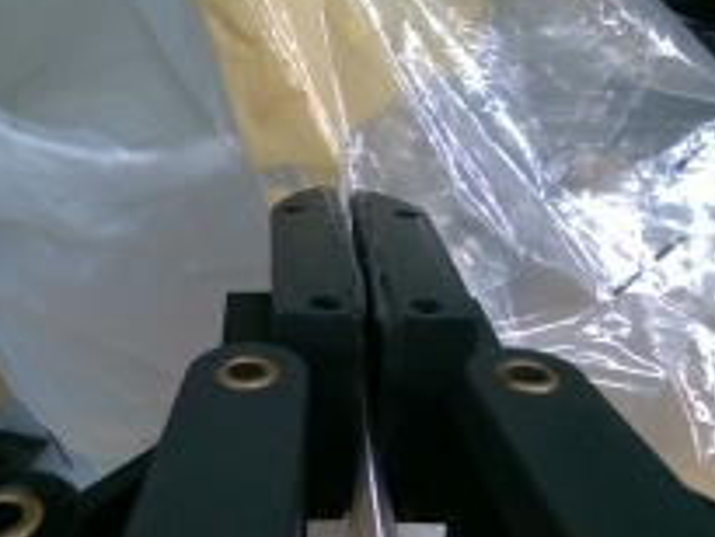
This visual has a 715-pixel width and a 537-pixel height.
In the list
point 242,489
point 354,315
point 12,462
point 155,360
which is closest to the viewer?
point 242,489

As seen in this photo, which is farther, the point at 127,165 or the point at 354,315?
the point at 127,165

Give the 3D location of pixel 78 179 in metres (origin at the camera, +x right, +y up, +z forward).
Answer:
(-0.056, 0.018, 0.146)

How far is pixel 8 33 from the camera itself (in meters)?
0.270

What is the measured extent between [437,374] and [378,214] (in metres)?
0.030

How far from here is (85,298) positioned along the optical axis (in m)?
0.162

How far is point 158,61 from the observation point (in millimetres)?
334

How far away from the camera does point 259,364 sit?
7.3 centimetres

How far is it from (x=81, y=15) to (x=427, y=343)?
0.269 m

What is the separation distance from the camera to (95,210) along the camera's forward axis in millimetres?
148

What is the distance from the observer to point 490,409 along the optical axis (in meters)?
0.069

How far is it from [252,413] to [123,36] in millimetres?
290

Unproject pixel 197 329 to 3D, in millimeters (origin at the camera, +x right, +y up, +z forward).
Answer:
(-37, -14, 171)

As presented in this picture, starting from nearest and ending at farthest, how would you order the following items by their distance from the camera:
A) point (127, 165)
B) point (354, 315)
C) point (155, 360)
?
1. point (354, 315)
2. point (127, 165)
3. point (155, 360)

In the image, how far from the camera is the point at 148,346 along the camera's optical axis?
17.4cm

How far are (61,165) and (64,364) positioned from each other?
63mm

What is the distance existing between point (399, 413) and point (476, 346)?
0.035 feet

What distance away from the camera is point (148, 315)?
6.54 inches

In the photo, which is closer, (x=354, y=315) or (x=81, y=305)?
(x=354, y=315)

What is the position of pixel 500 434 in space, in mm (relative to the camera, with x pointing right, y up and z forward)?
(12, -14, 66)

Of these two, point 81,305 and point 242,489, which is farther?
point 81,305

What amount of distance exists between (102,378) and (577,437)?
149 mm

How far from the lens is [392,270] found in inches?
3.46
